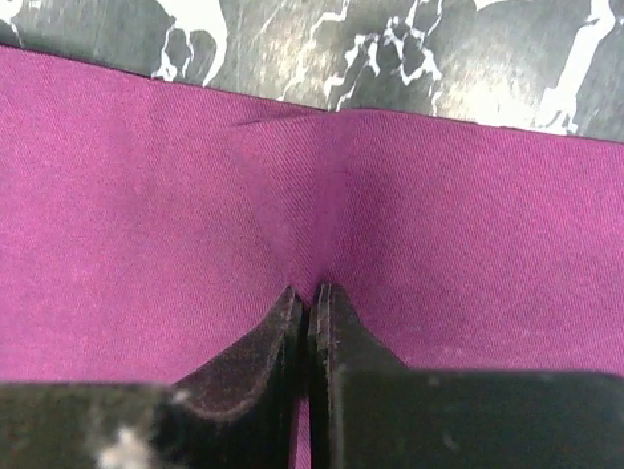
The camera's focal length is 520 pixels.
Query: Identify whichever of the spot at <63, 332> and the spot at <271, 370> lies farther from the camera.
Result: The spot at <63, 332>
Query: the depth at the spot at <61, 344>? A rough figure will do. Say it as you would aloud.
Result: Seventeen centimetres
Query: Tell me if the spot at <518, 443> is farther away than the spot at <279, 286>.
Result: No
Query: I need the actual distance from the spot at <518, 443> to the spot at <279, 286>, not the on-screen one. A rough figure will do. Say it as you would aloud.
Result: Thirteen centimetres
Query: Report the depth value at the spot at <315, 270>. A rough figure will do. Say it as you would aloud.
Result: Fourteen centimetres
Query: how far away is the spot at <578, 100> from the camera in this shot
A rough figure will do. Say it as you would aloud.
Result: Thirteen centimetres
Query: Estimate the real-world distance between the spot at <271, 370> and the spot at <63, 332>. A rough figure will do. Say it as you would aloud.
Result: Eleven centimetres
